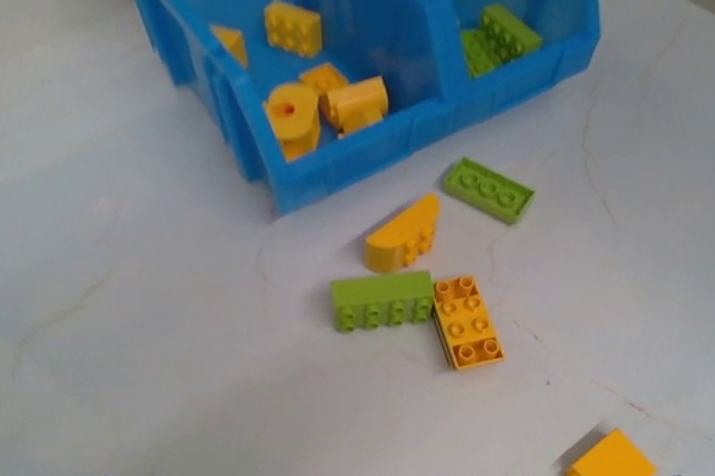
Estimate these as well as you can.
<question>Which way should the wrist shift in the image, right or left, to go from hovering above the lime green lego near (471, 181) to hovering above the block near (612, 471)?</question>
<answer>right</answer>
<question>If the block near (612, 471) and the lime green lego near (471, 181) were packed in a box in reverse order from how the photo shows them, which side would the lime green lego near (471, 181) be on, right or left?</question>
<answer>right</answer>
